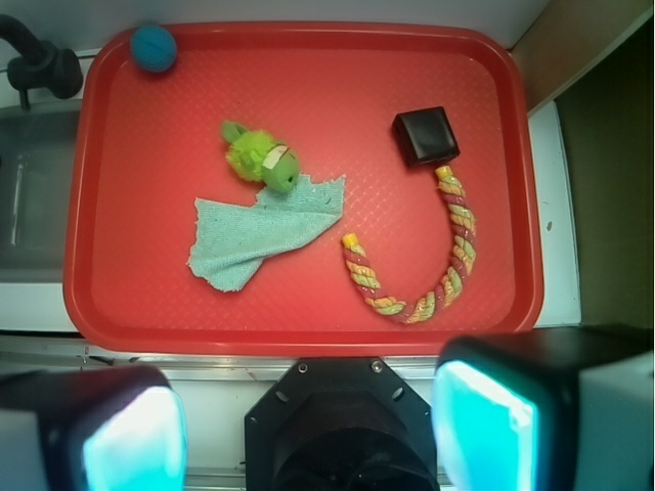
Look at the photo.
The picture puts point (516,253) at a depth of 29.6 cm.
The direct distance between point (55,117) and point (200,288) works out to 23.4 cm.
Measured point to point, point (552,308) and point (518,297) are 5.0 cm apart.
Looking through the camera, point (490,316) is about 29.1 cm away.
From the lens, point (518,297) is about 29.2 cm away.
